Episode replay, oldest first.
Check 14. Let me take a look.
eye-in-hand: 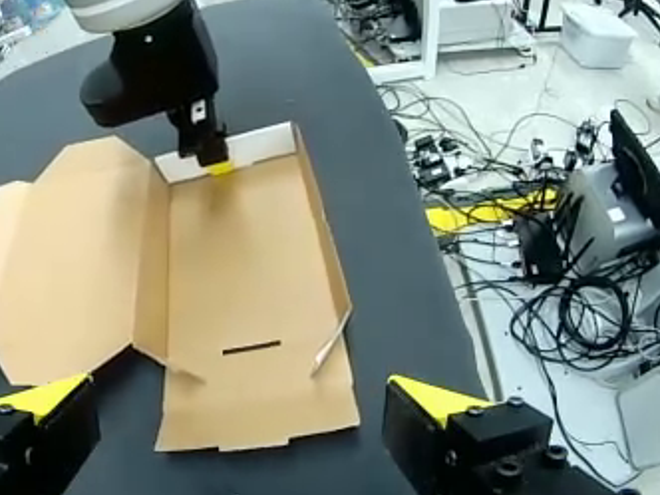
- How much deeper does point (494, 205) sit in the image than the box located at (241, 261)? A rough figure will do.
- 89 cm
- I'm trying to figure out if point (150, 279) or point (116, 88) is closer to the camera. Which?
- point (116, 88)
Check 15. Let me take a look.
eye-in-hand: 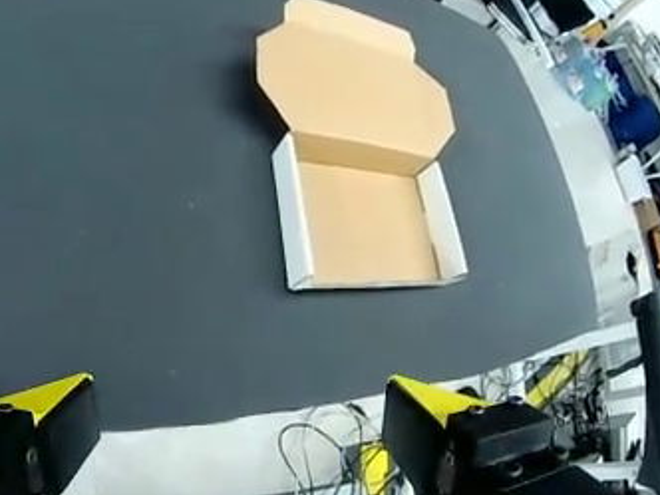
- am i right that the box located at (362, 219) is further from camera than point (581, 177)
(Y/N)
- N
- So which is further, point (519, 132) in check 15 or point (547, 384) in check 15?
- point (547, 384) in check 15
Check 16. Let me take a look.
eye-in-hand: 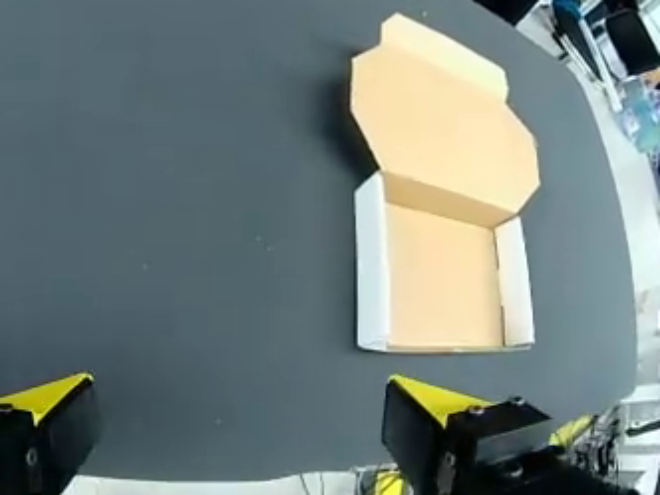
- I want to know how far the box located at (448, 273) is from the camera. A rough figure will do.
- 41 cm
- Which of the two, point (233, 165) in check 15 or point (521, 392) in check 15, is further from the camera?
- point (521, 392) in check 15
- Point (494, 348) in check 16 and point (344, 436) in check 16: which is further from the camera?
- point (494, 348) in check 16
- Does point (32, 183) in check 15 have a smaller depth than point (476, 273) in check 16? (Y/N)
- Y
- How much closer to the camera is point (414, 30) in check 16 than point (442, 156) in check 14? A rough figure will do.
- 97 cm
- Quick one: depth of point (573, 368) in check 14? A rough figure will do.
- 90 cm
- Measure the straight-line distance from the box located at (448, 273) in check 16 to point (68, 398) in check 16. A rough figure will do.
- 38 cm
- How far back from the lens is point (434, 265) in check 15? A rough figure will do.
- 48 cm
